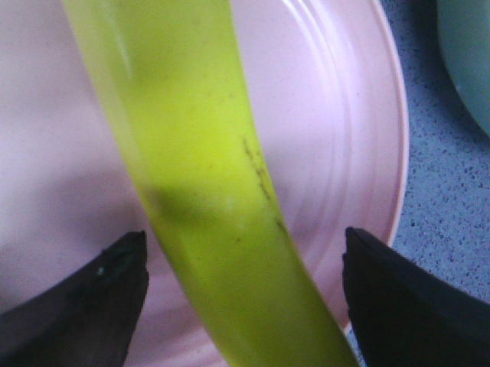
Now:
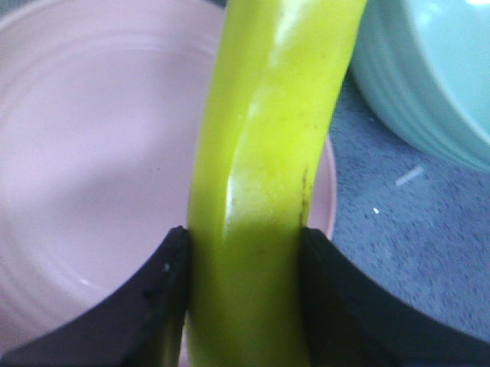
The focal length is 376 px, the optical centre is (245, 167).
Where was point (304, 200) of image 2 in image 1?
moved
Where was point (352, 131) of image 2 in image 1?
[417, 112]
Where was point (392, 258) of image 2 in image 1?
hidden
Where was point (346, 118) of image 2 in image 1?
[414, 92]
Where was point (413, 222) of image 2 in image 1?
[460, 238]
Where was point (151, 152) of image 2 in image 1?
hidden
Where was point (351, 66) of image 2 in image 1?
[453, 20]
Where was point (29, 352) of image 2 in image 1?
on the gripper
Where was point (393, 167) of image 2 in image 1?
[452, 167]
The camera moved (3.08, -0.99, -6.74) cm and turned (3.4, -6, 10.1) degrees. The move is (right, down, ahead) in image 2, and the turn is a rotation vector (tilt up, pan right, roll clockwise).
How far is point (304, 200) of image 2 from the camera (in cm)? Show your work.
In image 1: it moved, so can't triangulate
Depth by eye: about 11.4 cm
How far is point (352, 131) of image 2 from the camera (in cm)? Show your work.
In image 1: (417, 112)
Lens distortion: small
Without the rotation = (417, 112) rotated by (-3.4, 6, -10.1) degrees = (454, 98)
Disparity in x = 454 - 352 = 102 px
Pixels from centre = 454 - 245 = 209 px
Depth = (focal length * move right - pixels from centre * move ahead) / disparity = (376 * 3.08 - 209 * (-6.74)) / 102 = (1158.08 - (-1408.66)) / 102 = 2566.74 / 102 = 25.2 cm
